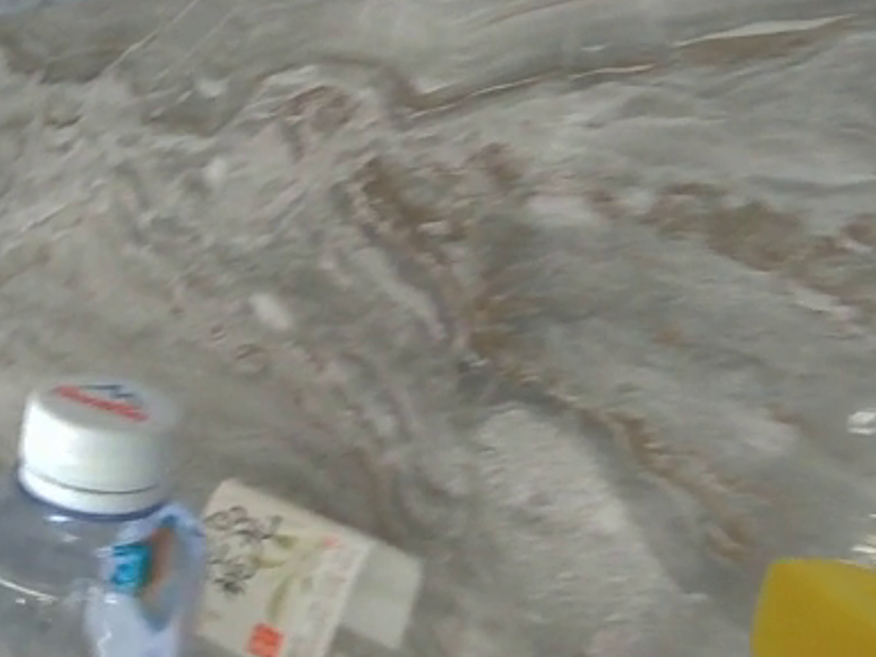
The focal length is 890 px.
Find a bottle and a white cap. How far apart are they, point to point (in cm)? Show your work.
Bottle: pixel (84, 495), depth ~ 17.6 cm
White cap: pixel (96, 449), depth ~ 17.3 cm
Gap across the image ~ 1.0 cm
Depth gap = 17.6 - 17.3 = 0.3 cm
Distance = sqrt(gap across the image**2 + depth gap**2) = sqrt(1.0**2 + 0.3**2) = 1.0 cm
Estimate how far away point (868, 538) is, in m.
0.285
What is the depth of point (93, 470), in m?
0.175
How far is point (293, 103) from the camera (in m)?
0.517
